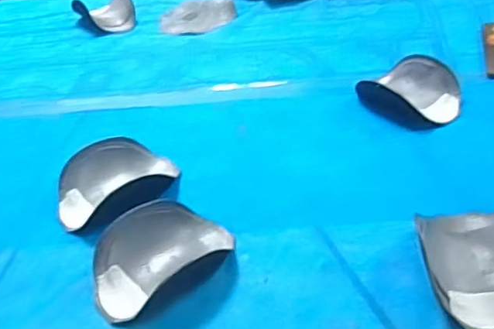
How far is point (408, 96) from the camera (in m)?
0.781
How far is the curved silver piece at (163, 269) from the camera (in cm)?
60.0
